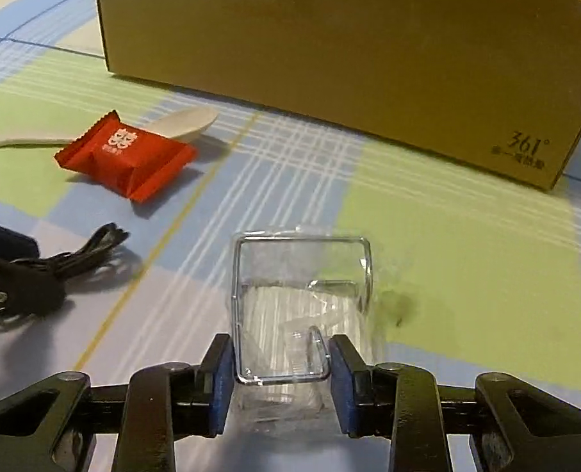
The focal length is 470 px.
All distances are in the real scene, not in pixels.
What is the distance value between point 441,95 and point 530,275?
0.379 feet

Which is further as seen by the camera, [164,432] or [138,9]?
[138,9]

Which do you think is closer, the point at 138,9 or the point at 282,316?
the point at 282,316

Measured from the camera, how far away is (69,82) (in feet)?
1.08

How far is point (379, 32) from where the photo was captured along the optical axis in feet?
0.82

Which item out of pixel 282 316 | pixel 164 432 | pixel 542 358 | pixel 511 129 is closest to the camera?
pixel 164 432

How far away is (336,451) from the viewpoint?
16.7cm

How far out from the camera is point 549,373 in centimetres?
19.6

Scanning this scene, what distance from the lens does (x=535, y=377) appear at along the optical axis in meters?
0.19

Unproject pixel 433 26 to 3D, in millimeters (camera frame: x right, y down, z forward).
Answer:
(79, -114, 236)

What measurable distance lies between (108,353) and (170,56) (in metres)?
0.21

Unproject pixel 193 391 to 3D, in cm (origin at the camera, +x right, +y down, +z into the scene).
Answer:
(-2.0, 3.3, 9.7)

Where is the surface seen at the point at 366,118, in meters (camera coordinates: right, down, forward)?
(0.048, -0.074, 0.296)

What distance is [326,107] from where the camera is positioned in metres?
0.30

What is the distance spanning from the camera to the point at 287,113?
12.53 inches

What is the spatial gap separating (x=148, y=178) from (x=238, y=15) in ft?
0.38

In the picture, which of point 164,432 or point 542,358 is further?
point 542,358

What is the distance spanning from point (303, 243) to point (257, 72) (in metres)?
0.17

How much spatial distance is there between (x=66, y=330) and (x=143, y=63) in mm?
210

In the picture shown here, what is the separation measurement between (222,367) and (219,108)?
0.24m

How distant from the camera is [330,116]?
0.30 meters

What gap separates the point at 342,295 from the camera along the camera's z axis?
153 mm

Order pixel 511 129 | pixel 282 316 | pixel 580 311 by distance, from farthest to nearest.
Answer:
pixel 511 129, pixel 580 311, pixel 282 316
